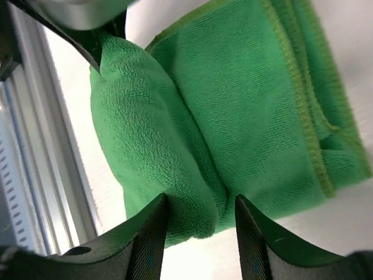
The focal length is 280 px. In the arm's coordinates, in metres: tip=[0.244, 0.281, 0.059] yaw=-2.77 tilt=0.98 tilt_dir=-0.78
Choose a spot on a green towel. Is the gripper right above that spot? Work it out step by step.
Green towel: pixel (244, 101)
Spot straight below the gripper: (199, 194)
Error right in the image ≈ 0.009 m
Error up in the image ≈ 0.054 m
Image right, in the arm's axes = (cos(yaw), sin(yaw)) = (cos(-2.77), sin(-2.77)) = (-0.932, -0.363)
Image up, in the arm's axes = (-sin(yaw), cos(yaw)) = (0.363, -0.932)
Move = error right × image right + error up × image up = 0.009 × (-0.932, -0.363) + 0.054 × (0.363, -0.932) = (0.011, -0.054) m
New position = tip + move = (0.244, 0.281) + (0.011, -0.054) = (0.255, 0.227) m
Distance to move = √(0.011² + (-0.054)²) = 0.055 m
Lined up (within 0.02 m)? 0.055 ≥ 0.02, so no
